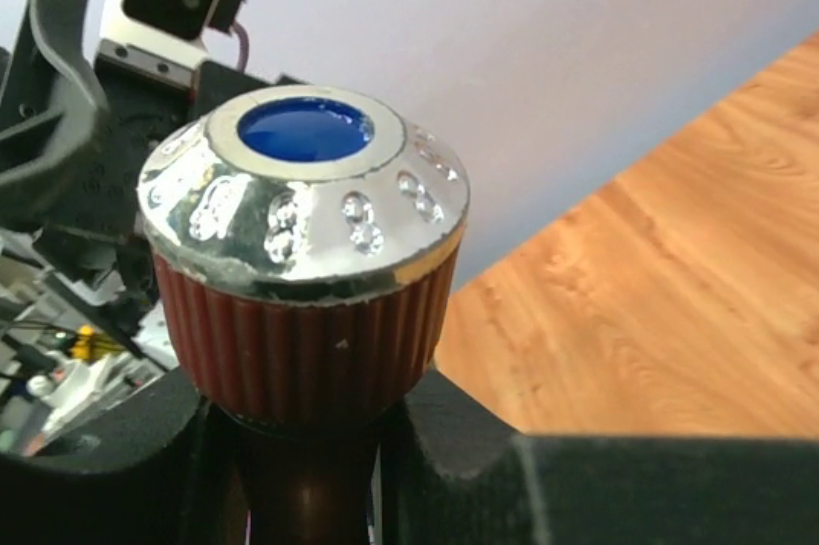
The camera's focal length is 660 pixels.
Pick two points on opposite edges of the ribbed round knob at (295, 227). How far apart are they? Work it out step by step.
Physical size ≈ 4.4 cm
Opposite edges: (252, 421), (327, 89)
Apparent size = √((327 − 252)² + (421 − 89)²) = 340 px
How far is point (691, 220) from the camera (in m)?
0.594
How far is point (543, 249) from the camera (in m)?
0.722
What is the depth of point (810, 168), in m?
0.542
